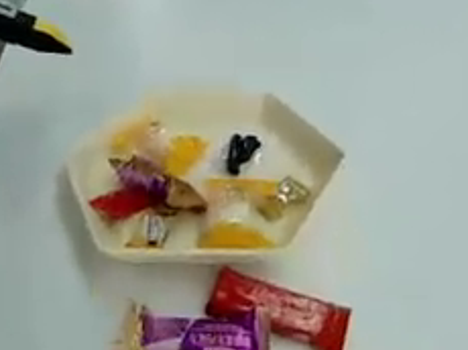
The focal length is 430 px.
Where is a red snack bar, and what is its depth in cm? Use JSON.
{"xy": [314, 322], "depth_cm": 24.0}
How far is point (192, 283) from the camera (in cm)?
27.3
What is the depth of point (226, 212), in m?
0.28
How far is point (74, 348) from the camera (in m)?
0.23
